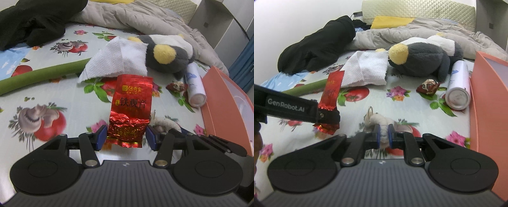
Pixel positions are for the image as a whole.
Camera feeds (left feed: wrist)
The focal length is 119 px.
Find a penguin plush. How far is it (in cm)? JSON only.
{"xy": [166, 54], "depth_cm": 25.6}
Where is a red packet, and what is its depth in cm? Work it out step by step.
Location: (131, 108)
Endpoints: (125, 147), (136, 75)
Size in the image = sqrt((136 - 125)^2 + (147 - 75)^2) = 73 px
True size: about 9.7 cm
Distance = focal length * true size / size in the image = 119 * 9.7 / 73 = 15.8 cm
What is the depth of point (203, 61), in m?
0.614
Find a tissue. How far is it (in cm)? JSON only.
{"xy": [117, 59], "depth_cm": 26.2}
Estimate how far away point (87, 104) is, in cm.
22.4
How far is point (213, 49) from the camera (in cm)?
87.0
